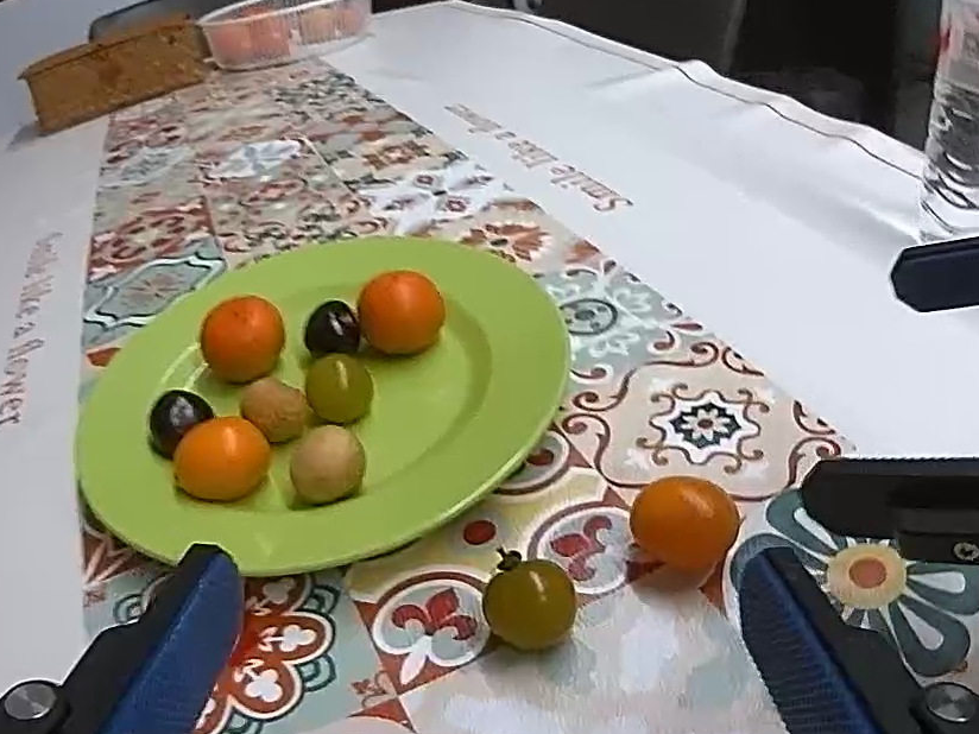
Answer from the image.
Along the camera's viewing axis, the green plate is 0.293 m out.
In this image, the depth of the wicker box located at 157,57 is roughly 0.861 m.
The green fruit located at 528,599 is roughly 0.027 m across.
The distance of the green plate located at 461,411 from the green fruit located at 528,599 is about 0.106 m.
